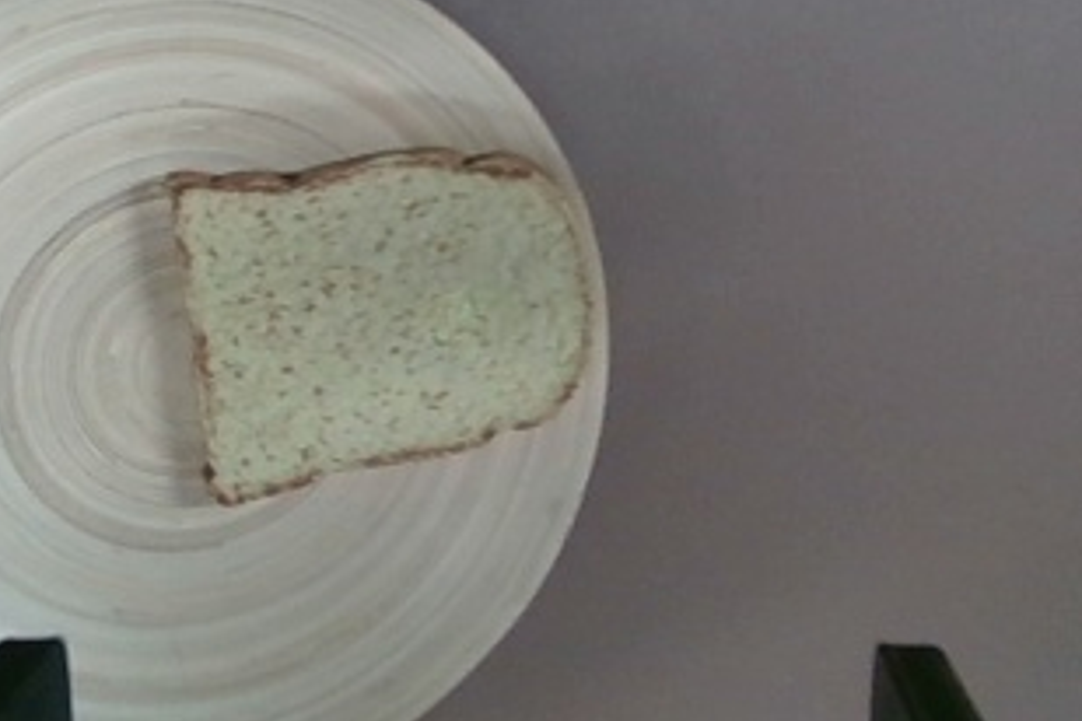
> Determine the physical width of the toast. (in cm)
14.6
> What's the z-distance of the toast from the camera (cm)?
48.6
